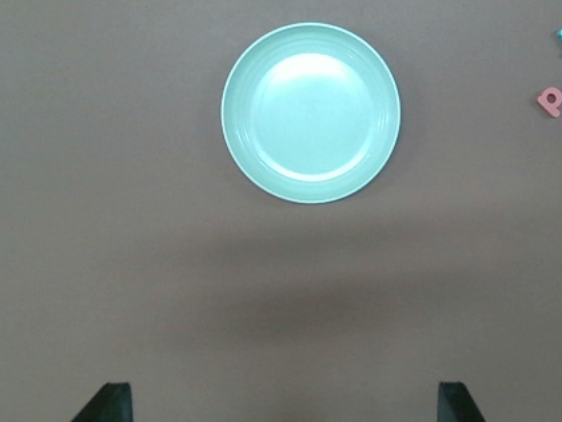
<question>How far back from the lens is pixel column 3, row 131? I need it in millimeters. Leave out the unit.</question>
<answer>625</answer>
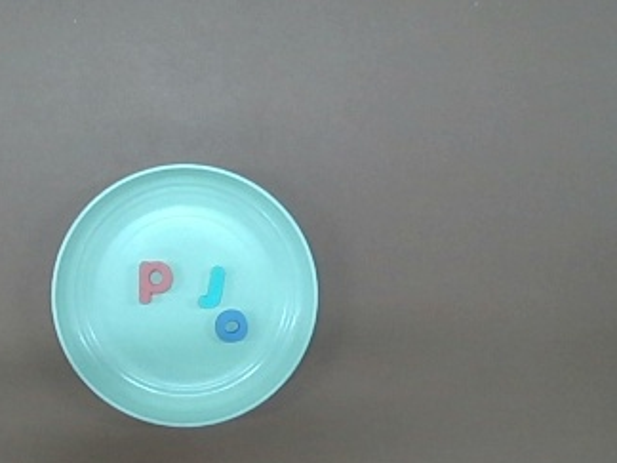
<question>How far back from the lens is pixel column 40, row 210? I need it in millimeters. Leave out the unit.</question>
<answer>541</answer>
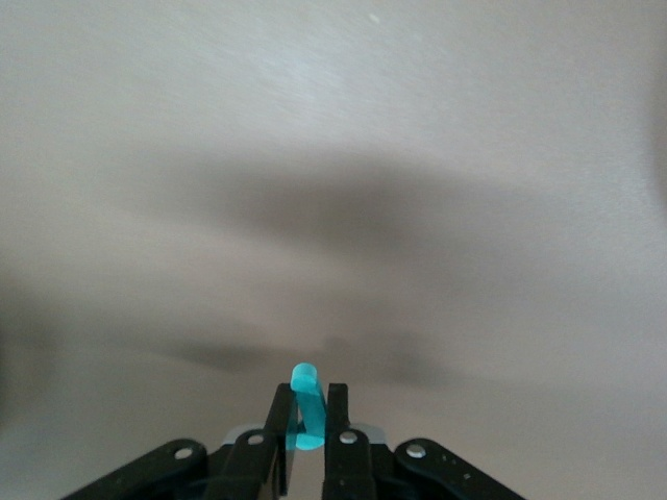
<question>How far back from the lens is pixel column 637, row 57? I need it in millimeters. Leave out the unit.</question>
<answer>162</answer>
